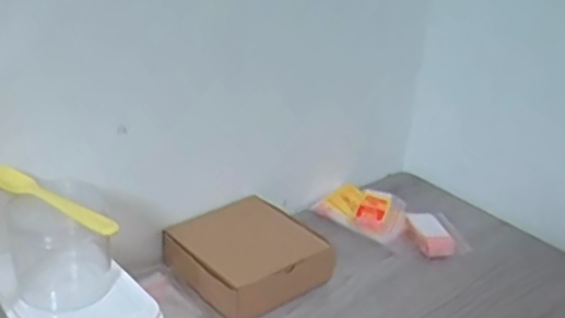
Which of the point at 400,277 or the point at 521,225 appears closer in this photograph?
the point at 400,277

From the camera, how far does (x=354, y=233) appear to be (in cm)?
102.8

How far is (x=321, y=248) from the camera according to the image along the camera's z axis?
2.831 ft

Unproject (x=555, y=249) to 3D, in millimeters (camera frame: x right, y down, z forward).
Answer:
(403, 134, 1030)

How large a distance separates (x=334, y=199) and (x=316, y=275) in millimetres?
223

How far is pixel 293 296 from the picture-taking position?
2.782ft

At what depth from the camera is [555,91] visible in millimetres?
699

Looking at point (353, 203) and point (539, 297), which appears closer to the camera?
point (539, 297)

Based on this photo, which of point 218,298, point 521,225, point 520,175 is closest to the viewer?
point 218,298

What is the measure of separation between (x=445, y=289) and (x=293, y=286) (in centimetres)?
20.3

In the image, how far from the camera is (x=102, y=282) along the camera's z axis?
724 millimetres

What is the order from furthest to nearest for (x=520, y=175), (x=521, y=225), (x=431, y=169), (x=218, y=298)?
(x=431, y=169) > (x=521, y=225) > (x=520, y=175) > (x=218, y=298)

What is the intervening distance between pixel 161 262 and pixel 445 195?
509 mm

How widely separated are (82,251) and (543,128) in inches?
20.36

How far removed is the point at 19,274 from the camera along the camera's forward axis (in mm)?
677

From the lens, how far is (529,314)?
836 millimetres

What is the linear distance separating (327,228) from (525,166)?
294 millimetres

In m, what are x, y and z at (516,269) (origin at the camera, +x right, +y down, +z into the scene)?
(0.311, 0.147, 0.925)

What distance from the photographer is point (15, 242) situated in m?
0.659

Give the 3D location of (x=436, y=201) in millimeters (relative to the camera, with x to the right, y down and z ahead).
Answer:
(262, 73, 1183)

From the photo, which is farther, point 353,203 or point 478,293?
point 353,203

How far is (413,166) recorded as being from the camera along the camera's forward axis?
3.912 feet

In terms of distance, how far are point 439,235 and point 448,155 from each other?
0.144 meters
